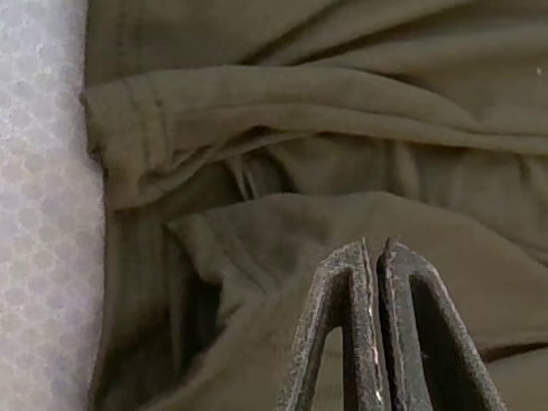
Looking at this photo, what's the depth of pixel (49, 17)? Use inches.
Roughly 10.0 in.
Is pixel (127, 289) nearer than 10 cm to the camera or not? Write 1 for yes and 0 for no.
0
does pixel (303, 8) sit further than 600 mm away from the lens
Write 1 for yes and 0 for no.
0
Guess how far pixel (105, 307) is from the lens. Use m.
0.252 m.
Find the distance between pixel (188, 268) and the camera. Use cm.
Estimated at 25.8 cm.
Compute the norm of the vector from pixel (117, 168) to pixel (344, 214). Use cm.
8.2 cm or so.
